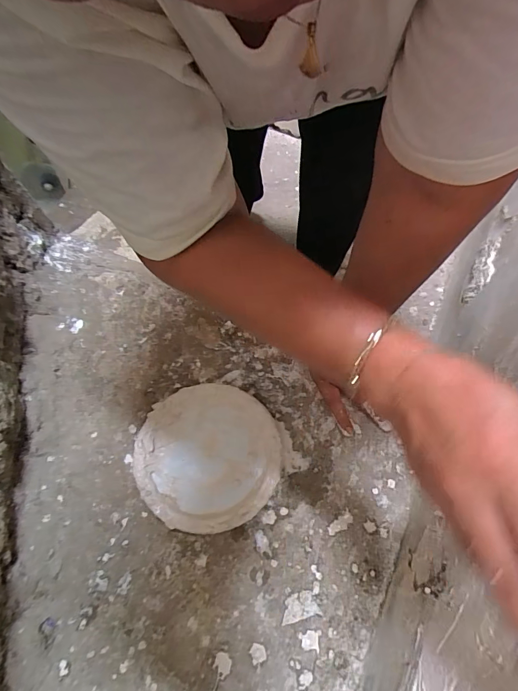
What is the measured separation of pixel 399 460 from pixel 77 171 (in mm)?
453

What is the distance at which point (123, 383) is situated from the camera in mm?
510

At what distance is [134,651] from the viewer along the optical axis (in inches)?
14.79

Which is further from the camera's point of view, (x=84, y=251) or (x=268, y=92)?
(x=84, y=251)

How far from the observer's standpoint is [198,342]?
1.792 feet

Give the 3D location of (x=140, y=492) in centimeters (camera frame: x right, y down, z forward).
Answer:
(-13.7, 17.1, 43.3)

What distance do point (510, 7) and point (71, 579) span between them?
0.56 metres

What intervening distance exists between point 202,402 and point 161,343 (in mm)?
114

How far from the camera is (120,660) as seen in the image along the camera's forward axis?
1.220ft

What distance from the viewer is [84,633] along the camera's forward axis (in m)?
0.38

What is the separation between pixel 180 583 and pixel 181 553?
29 millimetres

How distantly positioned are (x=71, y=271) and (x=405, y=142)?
531mm

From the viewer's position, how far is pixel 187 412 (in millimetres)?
485

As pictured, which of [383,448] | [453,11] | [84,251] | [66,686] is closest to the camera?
[453,11]

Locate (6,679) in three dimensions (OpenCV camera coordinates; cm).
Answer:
(-23.2, 30.7, 34.3)

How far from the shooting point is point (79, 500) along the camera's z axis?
43.7cm

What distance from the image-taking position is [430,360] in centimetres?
22.7

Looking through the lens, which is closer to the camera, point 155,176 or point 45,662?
point 155,176

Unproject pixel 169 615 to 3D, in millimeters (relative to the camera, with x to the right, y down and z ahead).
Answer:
(-95, 285, 394)

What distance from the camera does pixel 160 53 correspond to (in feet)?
0.67

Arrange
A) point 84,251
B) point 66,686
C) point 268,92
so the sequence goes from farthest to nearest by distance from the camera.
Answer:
point 84,251, point 66,686, point 268,92

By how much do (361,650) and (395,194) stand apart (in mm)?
436

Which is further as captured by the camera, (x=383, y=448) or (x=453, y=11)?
(x=383, y=448)
